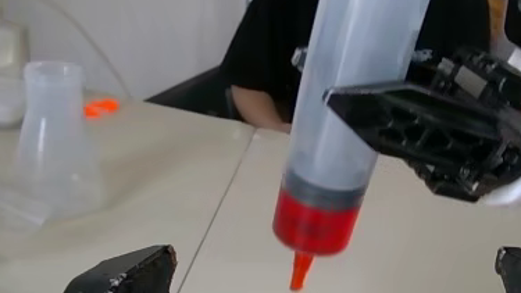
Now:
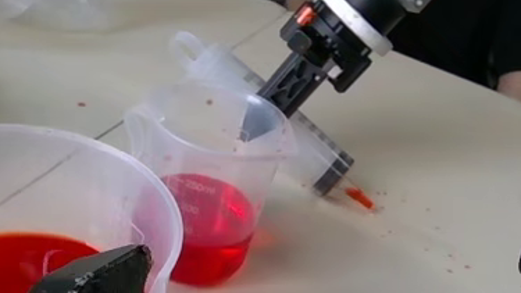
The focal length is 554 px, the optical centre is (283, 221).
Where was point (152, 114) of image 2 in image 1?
out of view
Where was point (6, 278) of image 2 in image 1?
out of view
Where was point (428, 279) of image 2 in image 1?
out of view
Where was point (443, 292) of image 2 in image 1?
out of view
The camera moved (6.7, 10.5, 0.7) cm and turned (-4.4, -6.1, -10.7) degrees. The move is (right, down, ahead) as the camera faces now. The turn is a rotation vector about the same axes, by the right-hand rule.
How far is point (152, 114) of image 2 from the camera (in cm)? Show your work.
Match in image 1: out of view, so can't triangulate
Estimated depth: about 28.2 cm
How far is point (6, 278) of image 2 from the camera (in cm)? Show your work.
Match in image 1: out of view, so can't triangulate
Estimated depth: about 20.4 cm
